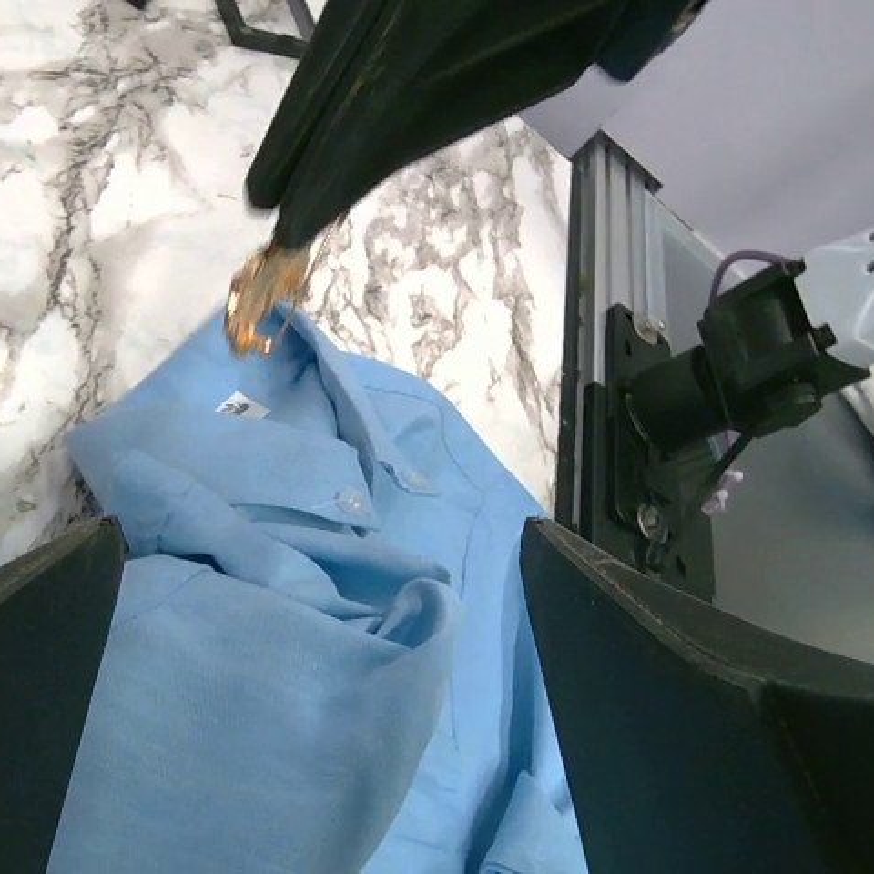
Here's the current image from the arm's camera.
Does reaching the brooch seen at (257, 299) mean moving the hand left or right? Left.
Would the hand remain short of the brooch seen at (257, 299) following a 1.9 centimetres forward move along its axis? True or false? True.
